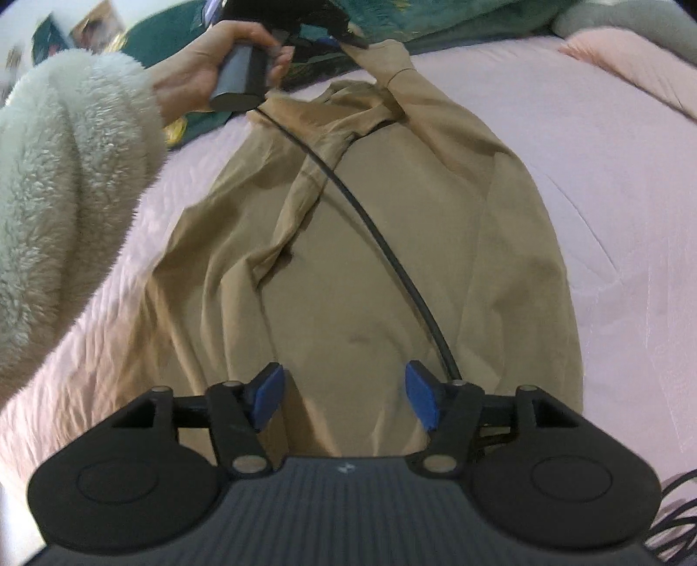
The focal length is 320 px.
Depth check: which is nearer the camera, the point at <110, 281> or the point at <75, 391>? the point at <75, 391>
Can you tell me whether the point at <162, 42> or the point at <240, 207> is closer to the camera? the point at <240, 207>
Work out how far the pink bedsheet located at <610, 173> is from the camera's viewpoint. 17.8 cm
The point at <327, 516> — depth? 4.3 cm
What's the camera's distance to the point at <416, 272>? 16.7 cm
What's the as-the-crow-flies distance from the point at <162, 42> to the pink bedsheet located at <610, 173>? 83.4 cm
How far away from the viewer does the point at <141, 410> sit? 7.4 cm
